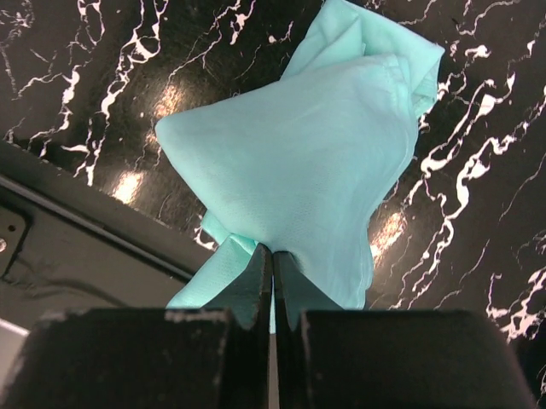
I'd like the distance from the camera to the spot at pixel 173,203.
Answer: 12.5 in.
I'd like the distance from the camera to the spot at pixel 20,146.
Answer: 11.7 in.
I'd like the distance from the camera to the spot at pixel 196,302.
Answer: 6.1 in.
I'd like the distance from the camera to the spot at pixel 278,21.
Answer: 11.4 in.
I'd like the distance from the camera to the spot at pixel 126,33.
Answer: 11.2 in.
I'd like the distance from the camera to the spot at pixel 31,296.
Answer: 12.6 in.
